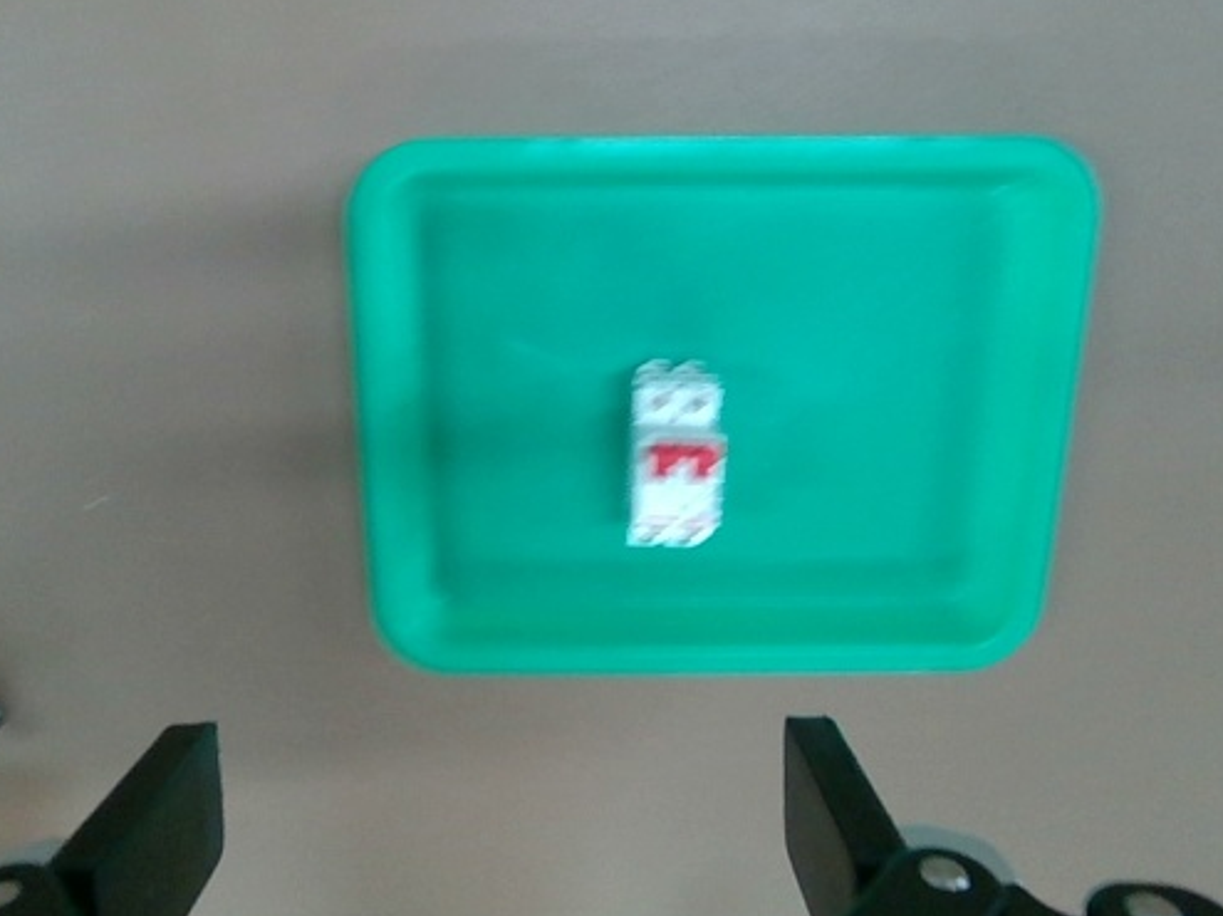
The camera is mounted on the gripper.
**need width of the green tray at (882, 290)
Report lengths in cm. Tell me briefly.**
Something like 33.8 centimeters.

